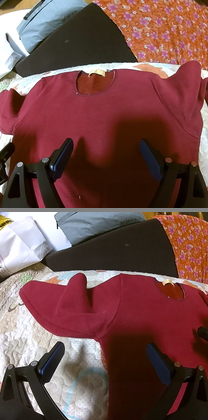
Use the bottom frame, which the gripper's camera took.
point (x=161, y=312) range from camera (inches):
7.0
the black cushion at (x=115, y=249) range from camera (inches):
12.7
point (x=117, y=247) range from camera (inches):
12.5
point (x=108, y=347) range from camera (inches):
5.7
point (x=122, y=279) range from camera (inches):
9.3
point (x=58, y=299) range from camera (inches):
8.7
